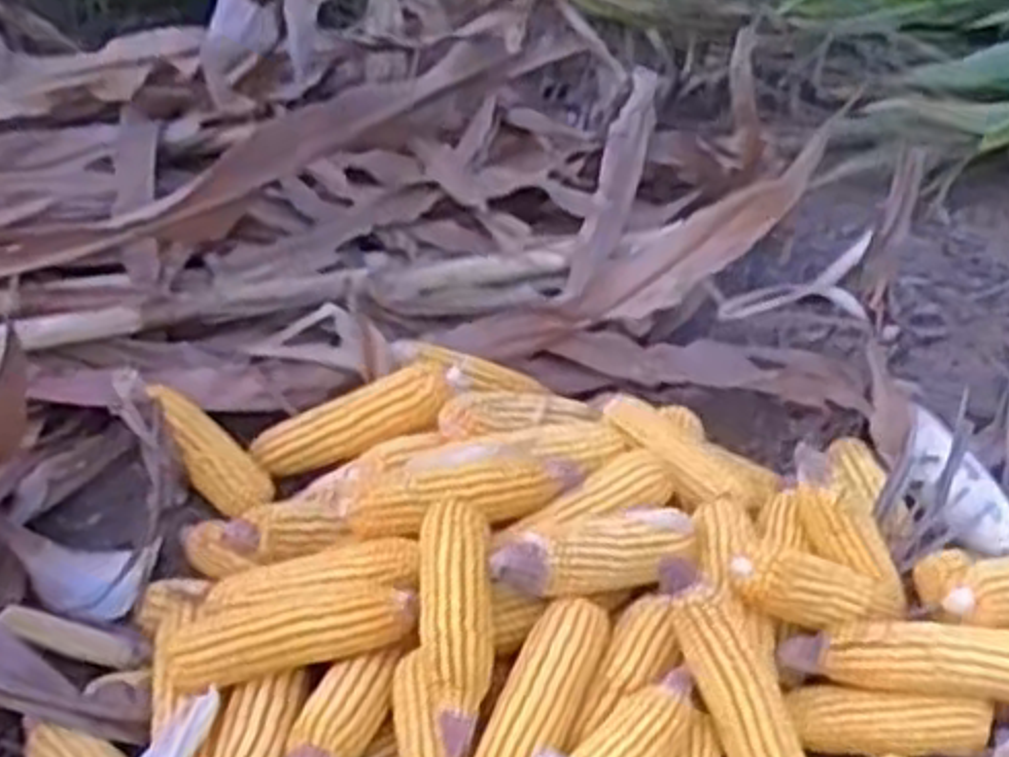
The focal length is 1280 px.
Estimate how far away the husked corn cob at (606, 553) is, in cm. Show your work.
Edge pixels: (489, 570), (696, 540)
Physical size ~ 16.2 cm
Size in the image = sqrt((696 - 489)**2 + (570 - 540)**2) = 209 px
Depth = focal length * physical size / size in the image = 1280 * 16.2 / 209 = 99.2 cm
